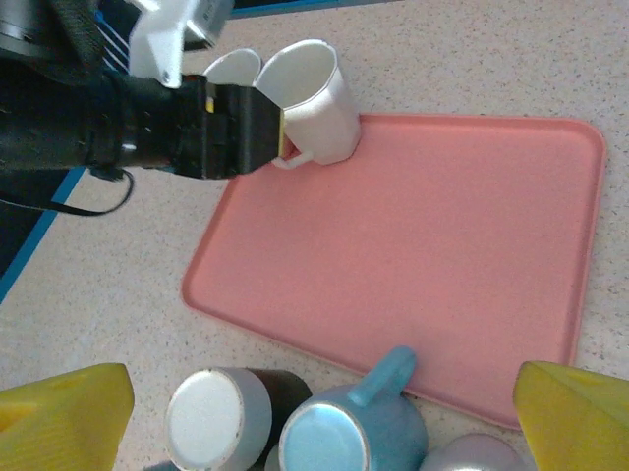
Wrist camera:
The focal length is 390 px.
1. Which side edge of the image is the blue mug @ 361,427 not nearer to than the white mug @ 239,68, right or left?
left
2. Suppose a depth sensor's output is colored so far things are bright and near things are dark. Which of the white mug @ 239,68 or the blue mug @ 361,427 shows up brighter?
the white mug
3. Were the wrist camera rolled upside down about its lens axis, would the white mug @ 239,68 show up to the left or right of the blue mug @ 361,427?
right
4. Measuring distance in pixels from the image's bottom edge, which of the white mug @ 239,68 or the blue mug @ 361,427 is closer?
the blue mug
